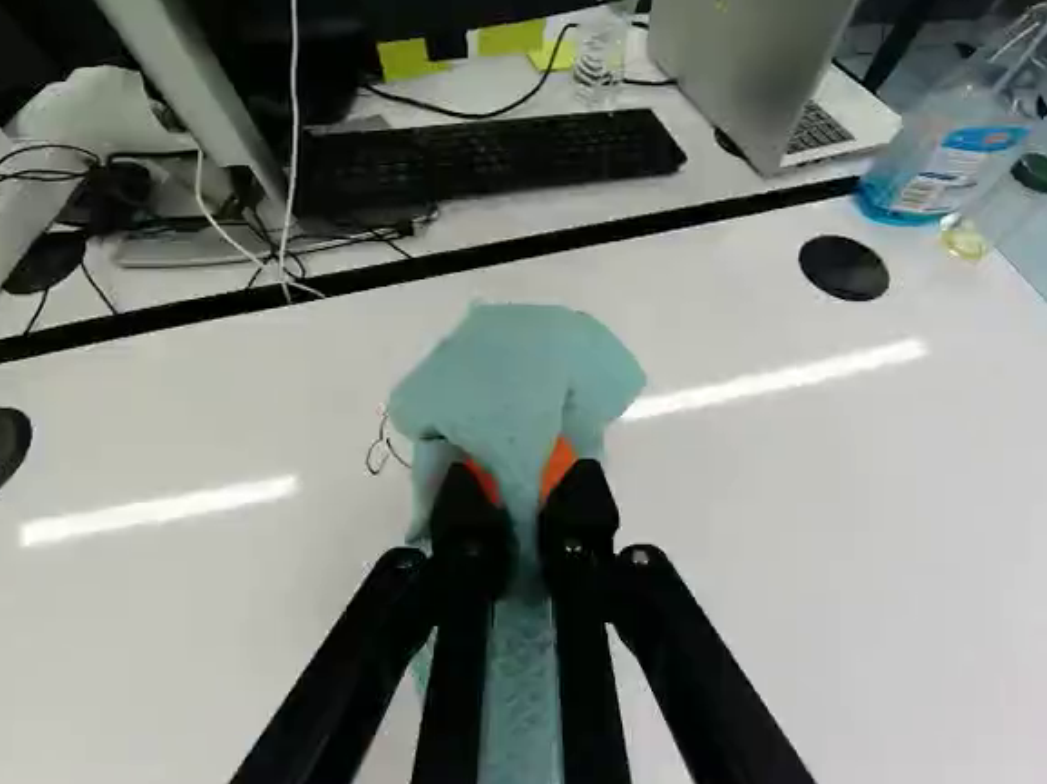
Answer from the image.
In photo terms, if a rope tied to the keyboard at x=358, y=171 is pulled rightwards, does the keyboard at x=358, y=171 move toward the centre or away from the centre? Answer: toward the centre
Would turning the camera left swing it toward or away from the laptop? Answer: away from
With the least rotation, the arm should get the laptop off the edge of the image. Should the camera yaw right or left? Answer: left
